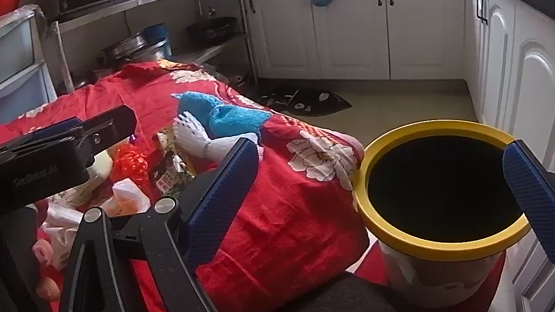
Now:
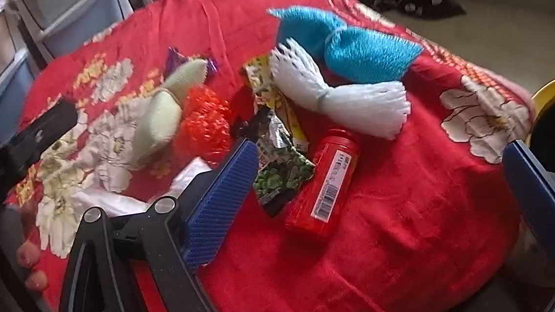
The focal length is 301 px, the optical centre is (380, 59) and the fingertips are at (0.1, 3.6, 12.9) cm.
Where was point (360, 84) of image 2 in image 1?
[229, 136]
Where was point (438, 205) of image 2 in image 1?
[282, 205]
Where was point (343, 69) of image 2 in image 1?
[220, 130]
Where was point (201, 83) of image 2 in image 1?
[126, 142]
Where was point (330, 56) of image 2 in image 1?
[212, 122]
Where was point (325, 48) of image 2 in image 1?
[209, 118]
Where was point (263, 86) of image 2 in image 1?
[169, 144]
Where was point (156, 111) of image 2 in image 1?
[96, 156]
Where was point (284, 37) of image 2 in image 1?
[182, 111]
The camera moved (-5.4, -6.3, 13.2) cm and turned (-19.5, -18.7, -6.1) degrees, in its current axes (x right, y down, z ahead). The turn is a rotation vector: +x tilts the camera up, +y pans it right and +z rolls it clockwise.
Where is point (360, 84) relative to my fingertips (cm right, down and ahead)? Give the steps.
Same point in image 1: (229, 136)
Lens distortion: too large to triangulate
Depth ≈ 24.8 cm
Right of the camera = (x − centre x) × depth / focal length = (360 − 380) × 24.8 / 301 = -1.6 cm
Down from the camera = (y − centre y) × depth / focal length = (84 − 59) × 24.8 / 301 = 2.1 cm
Offset = (right, down, depth) − fingertips = (-1.6, 2.1, 24.8) − (0.1, 3.6, 12.9) = (-1.7, -1.5, 11.9) cm
Would the fingertips close on that exact spot? no
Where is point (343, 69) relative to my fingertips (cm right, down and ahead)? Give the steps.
Same point in image 1: (220, 130)
Lens distortion: too large to triangulate
Depth ≈ 27.6 cm
Right of the camera = (x − centre x) × depth / focal length = (343 − 380) × 27.6 / 301 = -3.4 cm
Down from the camera = (y − centre y) × depth / focal length = (69 − 59) × 27.6 / 301 = 0.9 cm
Offset = (right, down, depth) − fingertips = (-3.4, 0.9, 27.6) − (0.1, 3.6, 12.9) = (-3.5, -2.7, 14.7) cm
Would the fingertips close on that exact spot? no
